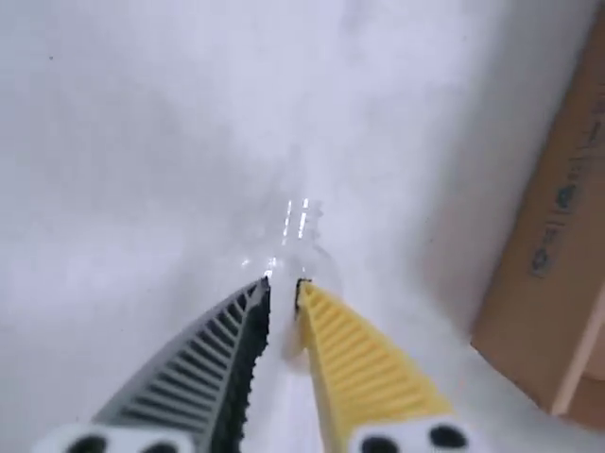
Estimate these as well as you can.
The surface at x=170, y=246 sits 0.158 m from the camera.
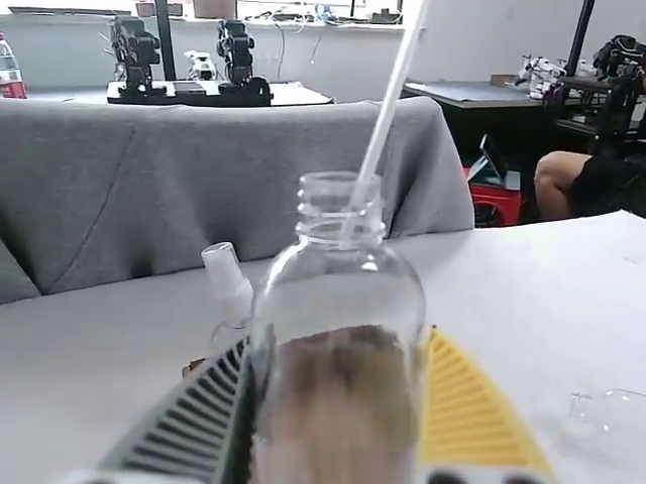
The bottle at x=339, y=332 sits 0.098 m from the camera.
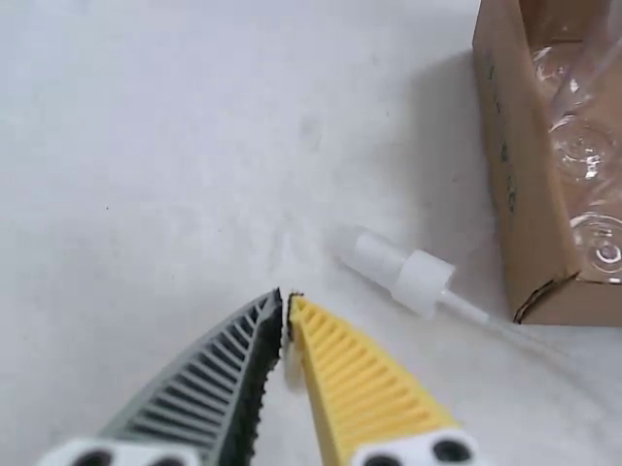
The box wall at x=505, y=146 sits 0.186 m from the camera.
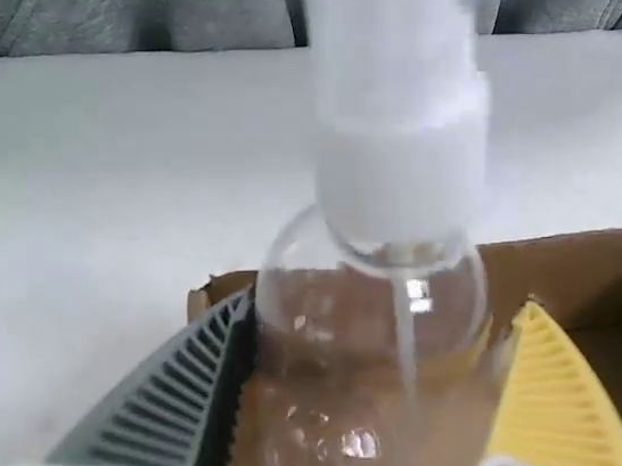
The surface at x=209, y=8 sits 0.308 m from the camera.
